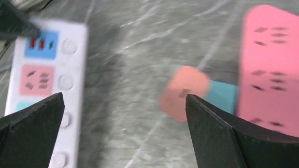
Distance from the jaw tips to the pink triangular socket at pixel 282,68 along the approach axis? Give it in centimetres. 3.2 cm.
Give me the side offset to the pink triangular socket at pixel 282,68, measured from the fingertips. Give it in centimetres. Right by 13.0 cm.
